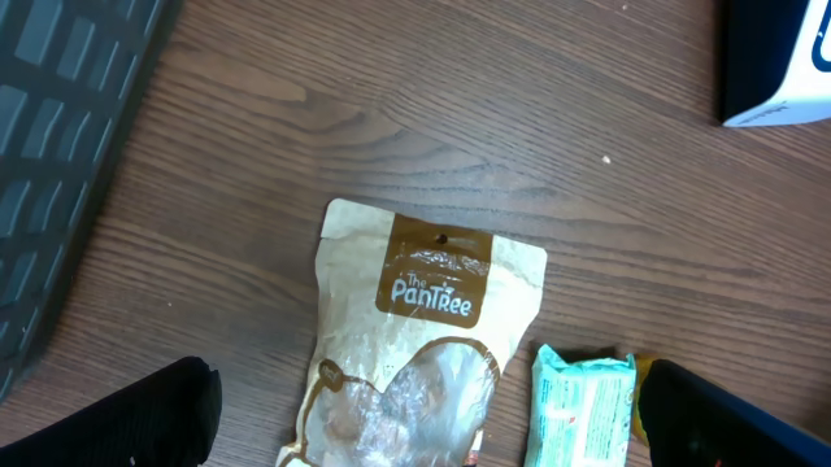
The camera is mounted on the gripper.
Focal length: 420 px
Q: Suppose the Pantree pouch at (431, 287) is pushed on its right side, camera view. Does it slide toward the packet at (584, 391)?
A: no
Q: To touch the Pantree pouch at (431, 287) and then the packet at (584, 391), should the gripper travel to the right or left?
A: right
Q: After rotating the image 180 degrees, would the Pantree pouch at (431, 287) be shown higher than the packet at (584, 391)?
A: no
